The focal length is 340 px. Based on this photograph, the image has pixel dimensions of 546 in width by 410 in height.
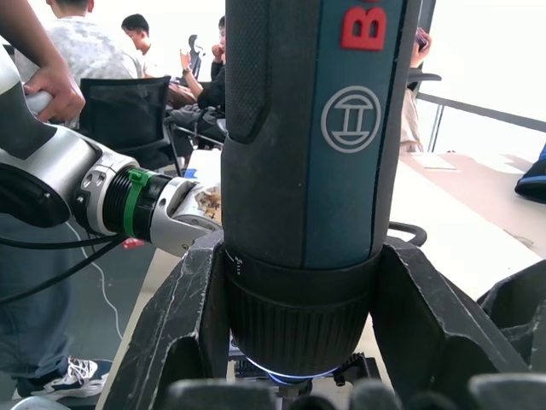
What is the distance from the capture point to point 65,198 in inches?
9.71

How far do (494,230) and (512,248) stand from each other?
4.2cm

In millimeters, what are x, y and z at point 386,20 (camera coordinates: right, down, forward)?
(19, -31, 57)

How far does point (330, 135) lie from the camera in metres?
0.061

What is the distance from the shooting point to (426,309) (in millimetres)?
62

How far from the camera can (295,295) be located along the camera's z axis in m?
0.071

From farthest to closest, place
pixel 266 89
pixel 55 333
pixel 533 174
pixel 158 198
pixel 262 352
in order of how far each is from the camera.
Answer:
pixel 55 333 → pixel 533 174 → pixel 158 198 → pixel 262 352 → pixel 266 89

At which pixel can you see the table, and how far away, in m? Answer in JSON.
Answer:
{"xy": [444, 231], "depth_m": 0.380}

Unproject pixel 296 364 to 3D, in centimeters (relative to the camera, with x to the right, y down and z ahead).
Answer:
(0.5, 3.9, 8.1)

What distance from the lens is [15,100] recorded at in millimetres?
223

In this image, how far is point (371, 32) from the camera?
0.057 meters

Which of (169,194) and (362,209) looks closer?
(362,209)

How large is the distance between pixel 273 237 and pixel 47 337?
964mm

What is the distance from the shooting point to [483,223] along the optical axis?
405 millimetres

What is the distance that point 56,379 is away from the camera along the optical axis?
0.852m

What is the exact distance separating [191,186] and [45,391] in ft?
3.009

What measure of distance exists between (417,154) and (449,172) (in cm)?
12.5

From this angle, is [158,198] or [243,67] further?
[158,198]
